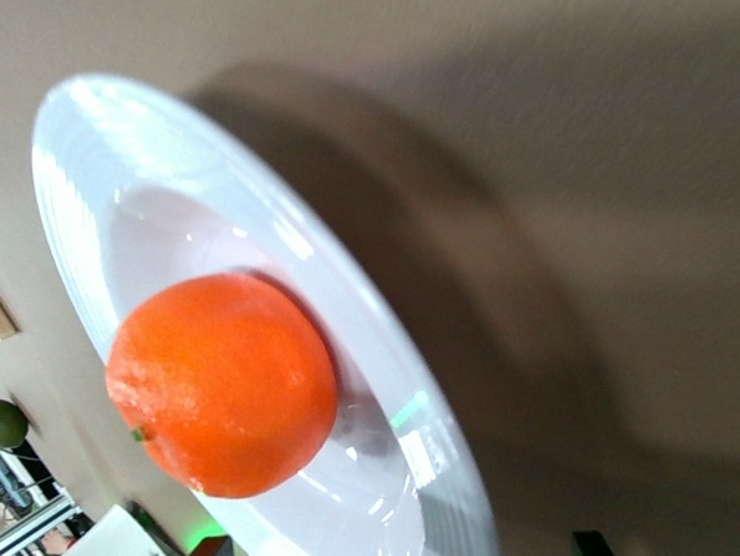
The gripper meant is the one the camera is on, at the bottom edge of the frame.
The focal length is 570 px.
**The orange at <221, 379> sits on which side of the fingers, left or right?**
left

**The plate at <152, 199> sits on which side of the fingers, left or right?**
left

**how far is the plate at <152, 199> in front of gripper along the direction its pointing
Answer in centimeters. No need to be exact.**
2

